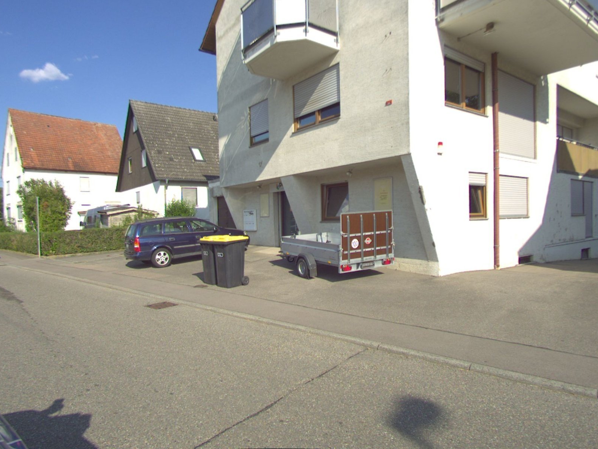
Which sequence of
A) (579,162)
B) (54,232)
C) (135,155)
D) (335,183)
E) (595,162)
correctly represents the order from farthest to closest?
(135,155), (54,232), (595,162), (579,162), (335,183)

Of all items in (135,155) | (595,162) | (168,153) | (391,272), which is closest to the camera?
(391,272)

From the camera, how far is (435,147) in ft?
27.6

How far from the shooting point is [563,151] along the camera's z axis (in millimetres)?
13252

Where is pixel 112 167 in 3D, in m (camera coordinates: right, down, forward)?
(-20.04, -5.97, 39.04)

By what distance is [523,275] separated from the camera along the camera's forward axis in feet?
30.2

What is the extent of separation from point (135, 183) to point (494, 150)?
2481cm

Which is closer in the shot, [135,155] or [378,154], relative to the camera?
[378,154]

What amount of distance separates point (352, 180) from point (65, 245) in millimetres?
14697

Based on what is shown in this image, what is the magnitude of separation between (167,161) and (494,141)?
1992 cm

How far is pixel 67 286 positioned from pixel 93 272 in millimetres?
2508

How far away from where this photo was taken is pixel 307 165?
10.5 metres

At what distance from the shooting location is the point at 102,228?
73.5 feet

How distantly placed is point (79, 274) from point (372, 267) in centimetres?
872

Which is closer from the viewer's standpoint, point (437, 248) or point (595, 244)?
point (437, 248)

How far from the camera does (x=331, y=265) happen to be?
326 inches

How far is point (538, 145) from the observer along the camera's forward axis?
1188 cm

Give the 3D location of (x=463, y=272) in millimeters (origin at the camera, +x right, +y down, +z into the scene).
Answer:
(3896, 1114, 9105)

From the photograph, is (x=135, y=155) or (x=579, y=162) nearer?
(x=579, y=162)

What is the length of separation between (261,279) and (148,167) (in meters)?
19.1

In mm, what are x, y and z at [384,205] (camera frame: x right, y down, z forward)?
(2188, -467, 9765)

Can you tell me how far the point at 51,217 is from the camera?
19522mm

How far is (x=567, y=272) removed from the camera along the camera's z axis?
33.0ft
